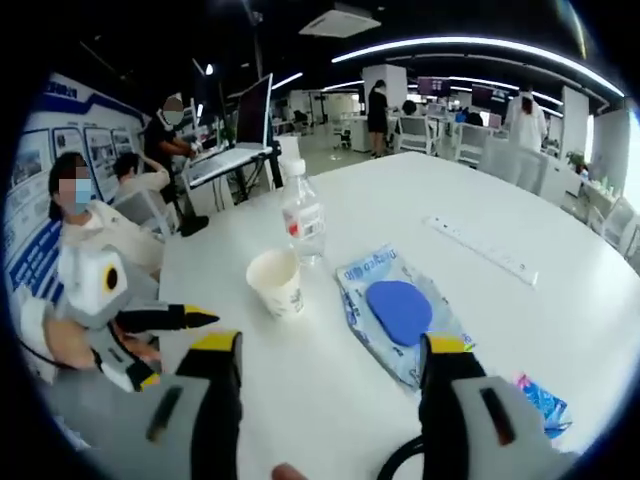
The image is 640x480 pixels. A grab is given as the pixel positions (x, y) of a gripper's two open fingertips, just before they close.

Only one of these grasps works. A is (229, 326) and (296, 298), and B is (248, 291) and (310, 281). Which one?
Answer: B

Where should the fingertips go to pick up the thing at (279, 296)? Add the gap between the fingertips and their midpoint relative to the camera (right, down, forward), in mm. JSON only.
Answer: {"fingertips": [[247, 295], [309, 271]], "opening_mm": 89, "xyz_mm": [-66, 52, 264]}

